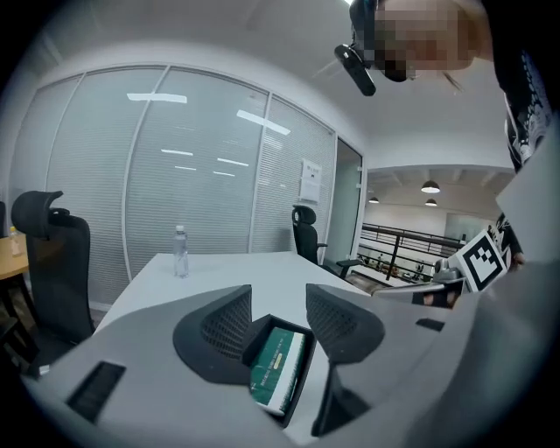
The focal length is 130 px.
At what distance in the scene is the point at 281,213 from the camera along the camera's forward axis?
1.36 metres

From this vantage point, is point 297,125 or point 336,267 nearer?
point 297,125

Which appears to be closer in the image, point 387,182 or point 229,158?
point 229,158

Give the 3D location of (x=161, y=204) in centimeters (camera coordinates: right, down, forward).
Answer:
(-89.7, -15.1, 81.3)

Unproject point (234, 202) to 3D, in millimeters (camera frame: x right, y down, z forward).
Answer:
(-385, -186, 1103)

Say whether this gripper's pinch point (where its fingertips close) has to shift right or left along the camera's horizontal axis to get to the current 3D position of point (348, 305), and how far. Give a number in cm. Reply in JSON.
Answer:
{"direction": "right", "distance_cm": 3.0}

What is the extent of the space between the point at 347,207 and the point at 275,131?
178.9cm

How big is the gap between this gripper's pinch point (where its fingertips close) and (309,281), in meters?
0.60

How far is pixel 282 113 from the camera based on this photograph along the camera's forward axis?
3.929ft

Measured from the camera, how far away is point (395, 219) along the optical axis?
384.0cm

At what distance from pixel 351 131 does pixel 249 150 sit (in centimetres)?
191.5

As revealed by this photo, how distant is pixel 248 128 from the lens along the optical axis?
1.06m

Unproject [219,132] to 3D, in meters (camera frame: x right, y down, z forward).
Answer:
(-0.507, -0.784, 0.943)

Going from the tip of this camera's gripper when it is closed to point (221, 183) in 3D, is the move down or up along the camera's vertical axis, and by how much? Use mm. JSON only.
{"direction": "up", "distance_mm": 393}

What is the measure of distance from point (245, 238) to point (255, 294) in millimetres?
753

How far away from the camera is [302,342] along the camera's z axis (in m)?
0.21

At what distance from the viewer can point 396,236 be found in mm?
1802

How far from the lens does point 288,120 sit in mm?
1247

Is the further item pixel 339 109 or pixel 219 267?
pixel 339 109

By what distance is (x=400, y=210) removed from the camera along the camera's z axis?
3708mm

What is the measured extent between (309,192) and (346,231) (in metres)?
1.27

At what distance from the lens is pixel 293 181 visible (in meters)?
1.38

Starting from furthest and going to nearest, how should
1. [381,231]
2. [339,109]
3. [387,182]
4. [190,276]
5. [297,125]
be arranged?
[387,182]
[381,231]
[339,109]
[297,125]
[190,276]

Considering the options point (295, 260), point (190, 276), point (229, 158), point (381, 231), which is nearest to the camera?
point (190, 276)

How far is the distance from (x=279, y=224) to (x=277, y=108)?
128.4 centimetres

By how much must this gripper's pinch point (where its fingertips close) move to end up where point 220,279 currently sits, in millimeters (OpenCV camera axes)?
(-272, 203, 443)

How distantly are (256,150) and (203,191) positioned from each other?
2.004 ft
